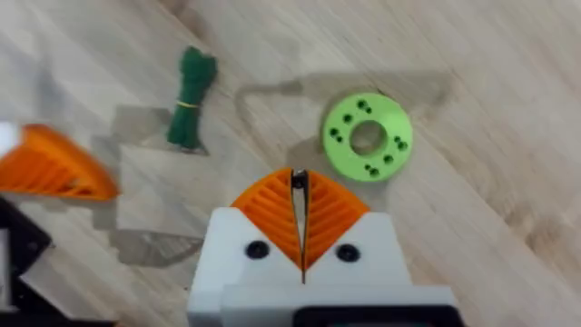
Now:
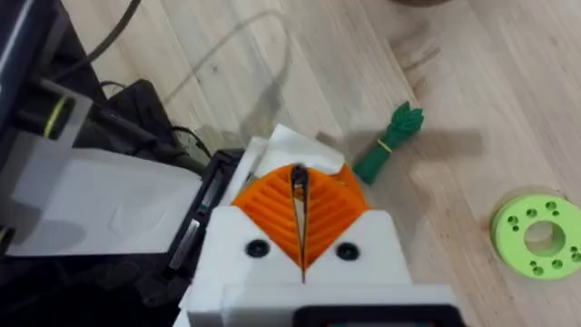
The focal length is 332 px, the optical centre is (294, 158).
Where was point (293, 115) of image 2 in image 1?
[82, 101]
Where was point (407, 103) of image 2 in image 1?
[193, 49]
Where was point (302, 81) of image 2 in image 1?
[74, 62]
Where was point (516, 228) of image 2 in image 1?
[340, 139]
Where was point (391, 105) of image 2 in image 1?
[176, 55]
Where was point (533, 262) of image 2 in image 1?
[367, 166]
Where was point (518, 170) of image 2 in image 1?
[327, 79]
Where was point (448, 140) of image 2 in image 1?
[249, 73]
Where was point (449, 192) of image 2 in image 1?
[272, 126]
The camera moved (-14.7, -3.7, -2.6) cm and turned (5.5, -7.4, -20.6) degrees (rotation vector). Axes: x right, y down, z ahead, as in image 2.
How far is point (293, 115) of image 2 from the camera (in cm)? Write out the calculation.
In image 1: (82, 101)
Lens distortion: small
Without the rotation = (82, 101) rotated by (-5.5, 7.4, 20.6) degrees = (165, 78)
Disparity in x = 165 - 293 = -128 px
Pixels from centre = 165 - 294 = -129 px
Depth = (focal length * move right - pixels from centre * move ahead) / disparity = (332 * (-14.7) - (-129) * (-2.6)) / (-128) = (-4880.4 - 335.4) / (-128) = -5215.8 / (-128) = 40.7 cm
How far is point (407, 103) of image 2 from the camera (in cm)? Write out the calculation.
In image 1: (193, 49)
Lens distortion: small
Without the rotation = (193, 49) rotated by (-5.5, 7.4, 20.6) degrees = (276, 65)
Disparity in x = 276 - 407 = -131 px
Pixels from centre = 276 - 294 = -18 px
Depth = (focal length * move right - pixels from centre * move ahead) / disparity = (332 * (-14.7) - (-18) * (-2.6)) / (-131) = (-4880.4 - 46.8) / (-131) = -4927.2 / (-131) = 37.6 cm
